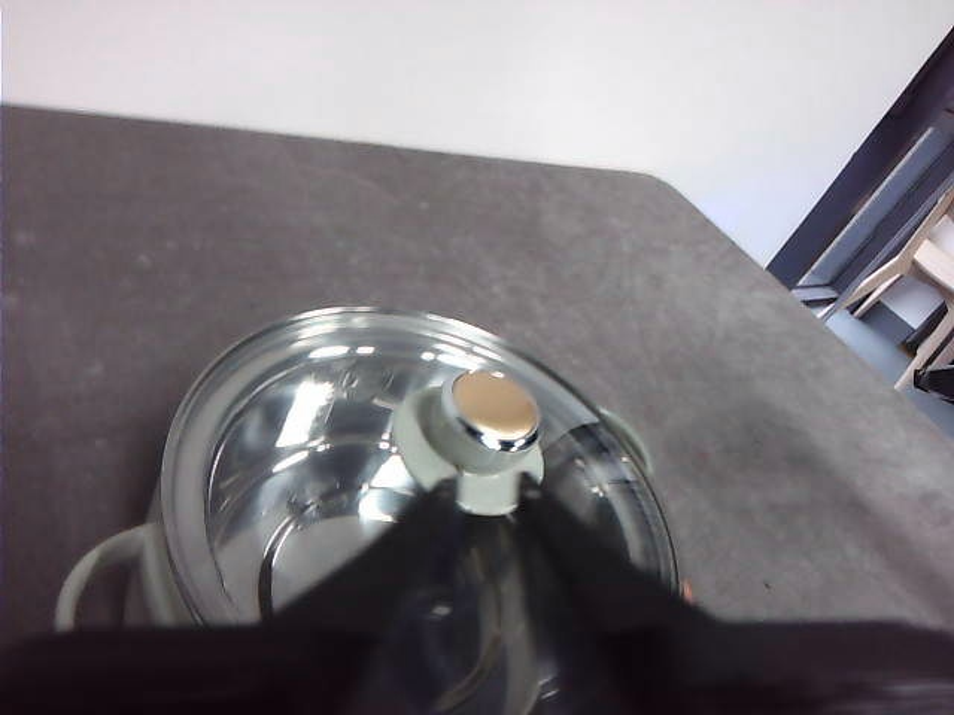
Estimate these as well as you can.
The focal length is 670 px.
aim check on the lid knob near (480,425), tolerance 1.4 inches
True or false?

false

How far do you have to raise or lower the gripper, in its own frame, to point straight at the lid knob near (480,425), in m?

down by 0.049 meters

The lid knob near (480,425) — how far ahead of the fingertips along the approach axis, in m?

roughly 0.131 meters

